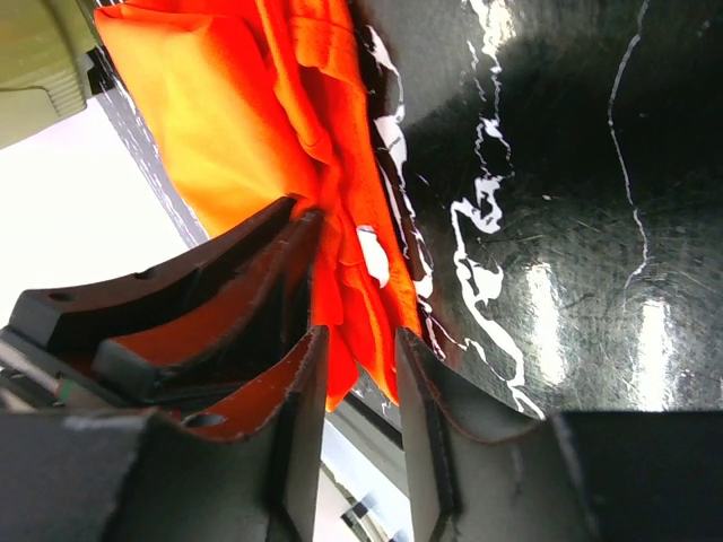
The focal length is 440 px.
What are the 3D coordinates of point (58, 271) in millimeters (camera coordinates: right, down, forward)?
(-512, -7, 728)

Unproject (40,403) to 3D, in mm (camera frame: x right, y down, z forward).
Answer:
(-95, 37, 128)

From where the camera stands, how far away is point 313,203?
0.20 metres

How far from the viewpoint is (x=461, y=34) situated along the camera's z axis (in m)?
0.11

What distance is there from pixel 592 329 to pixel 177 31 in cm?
17.9

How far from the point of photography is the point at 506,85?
11.0cm

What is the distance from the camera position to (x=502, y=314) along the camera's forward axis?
0.544ft

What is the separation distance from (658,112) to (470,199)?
2.46 inches

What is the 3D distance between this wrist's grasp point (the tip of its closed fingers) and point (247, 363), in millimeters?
51

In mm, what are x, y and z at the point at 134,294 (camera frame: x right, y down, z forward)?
(-83, 7, 158)

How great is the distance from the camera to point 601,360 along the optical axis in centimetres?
13.8

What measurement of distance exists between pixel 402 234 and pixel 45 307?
130 mm

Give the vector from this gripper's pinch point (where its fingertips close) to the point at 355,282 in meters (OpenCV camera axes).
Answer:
(-0.004, -0.016, 0.077)

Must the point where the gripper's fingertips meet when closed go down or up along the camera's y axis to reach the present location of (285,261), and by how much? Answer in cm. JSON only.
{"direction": "up", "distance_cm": 2.5}

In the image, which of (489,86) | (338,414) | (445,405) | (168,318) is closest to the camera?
(445,405)

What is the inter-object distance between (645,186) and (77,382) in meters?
0.15

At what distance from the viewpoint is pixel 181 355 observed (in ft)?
0.43

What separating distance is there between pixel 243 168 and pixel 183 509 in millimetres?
189

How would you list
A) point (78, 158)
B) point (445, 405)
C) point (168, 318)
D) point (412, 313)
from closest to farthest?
point (445, 405) → point (168, 318) → point (412, 313) → point (78, 158)

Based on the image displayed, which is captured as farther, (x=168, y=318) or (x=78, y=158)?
(x=78, y=158)

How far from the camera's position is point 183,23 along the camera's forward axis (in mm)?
167

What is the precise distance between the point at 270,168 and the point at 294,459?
0.14 meters

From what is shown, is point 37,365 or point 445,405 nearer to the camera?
point 445,405

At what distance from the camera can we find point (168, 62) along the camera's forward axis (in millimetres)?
181

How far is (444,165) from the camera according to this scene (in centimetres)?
14.5

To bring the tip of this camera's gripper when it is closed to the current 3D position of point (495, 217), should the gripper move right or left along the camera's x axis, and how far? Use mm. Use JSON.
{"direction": "right", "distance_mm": 43}

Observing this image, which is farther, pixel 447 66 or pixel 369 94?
pixel 369 94
